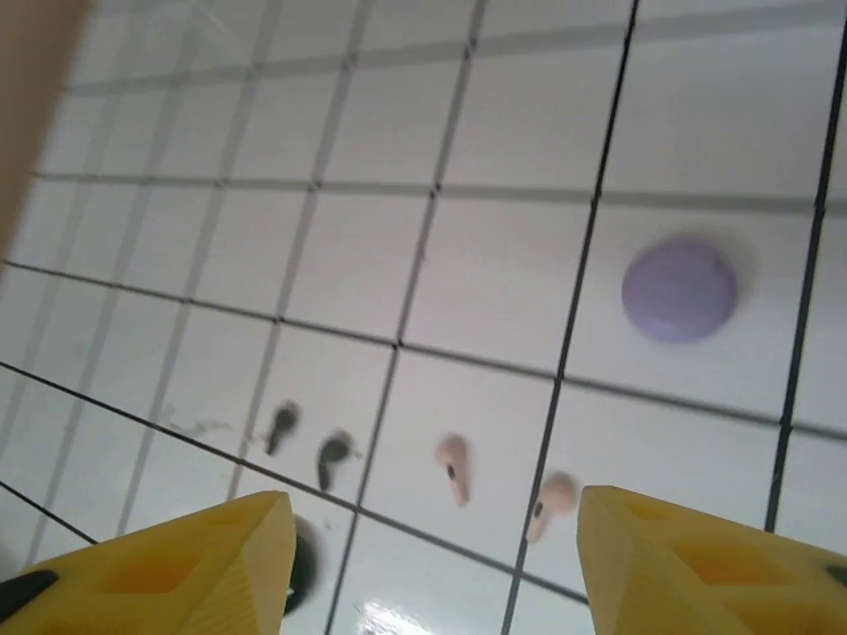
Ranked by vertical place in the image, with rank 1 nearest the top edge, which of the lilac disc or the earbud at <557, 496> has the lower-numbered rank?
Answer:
The lilac disc.
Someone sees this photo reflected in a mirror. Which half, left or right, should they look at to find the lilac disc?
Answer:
Left.
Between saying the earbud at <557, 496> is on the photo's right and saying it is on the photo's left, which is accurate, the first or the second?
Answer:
The first.
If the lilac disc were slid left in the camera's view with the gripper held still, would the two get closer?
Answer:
Yes.
